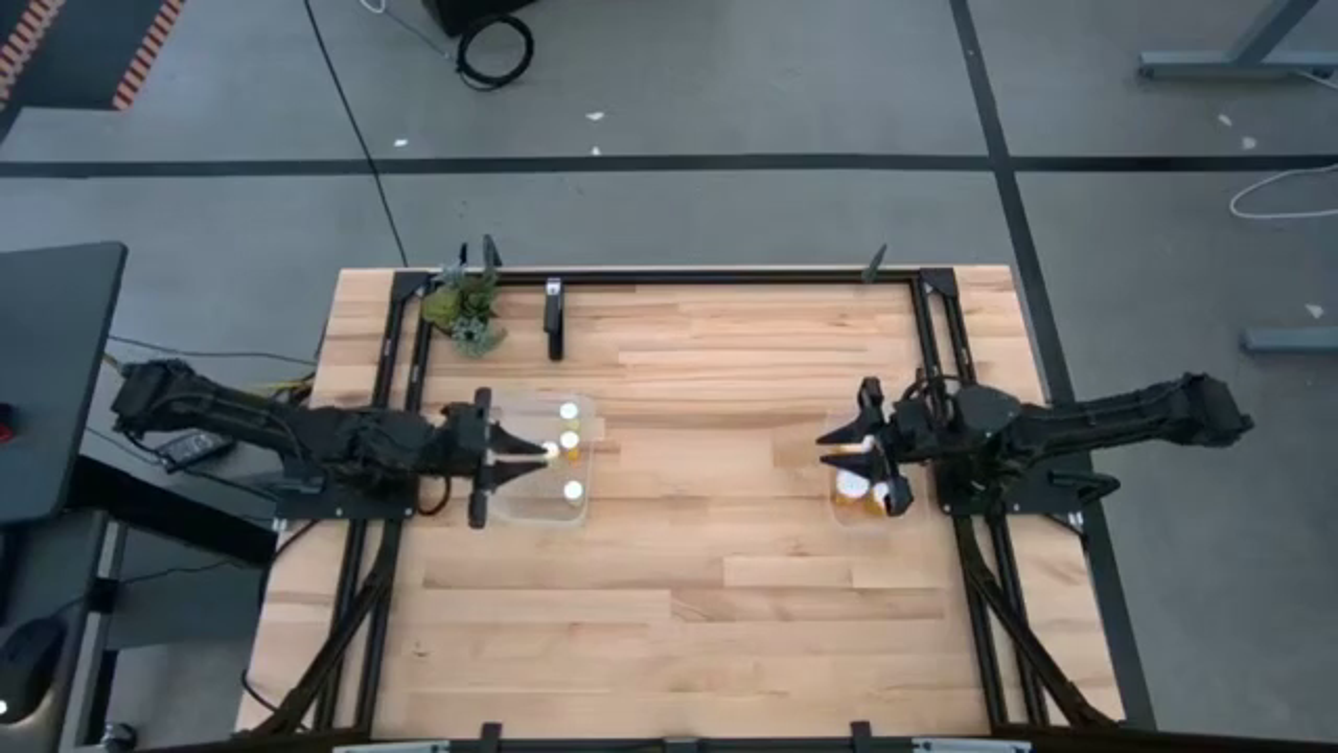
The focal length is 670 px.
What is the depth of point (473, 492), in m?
0.820
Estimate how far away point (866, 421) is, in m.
0.863
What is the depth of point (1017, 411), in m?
0.783
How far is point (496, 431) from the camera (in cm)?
86.7
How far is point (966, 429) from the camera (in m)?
0.799
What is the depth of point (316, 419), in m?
0.811
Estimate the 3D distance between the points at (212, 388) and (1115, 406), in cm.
109.5
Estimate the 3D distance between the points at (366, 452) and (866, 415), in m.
0.623
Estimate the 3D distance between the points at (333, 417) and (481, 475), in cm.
19.3
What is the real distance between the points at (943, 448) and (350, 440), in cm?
74.0
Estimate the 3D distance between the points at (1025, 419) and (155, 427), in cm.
107.7
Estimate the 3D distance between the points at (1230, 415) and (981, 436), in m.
0.318
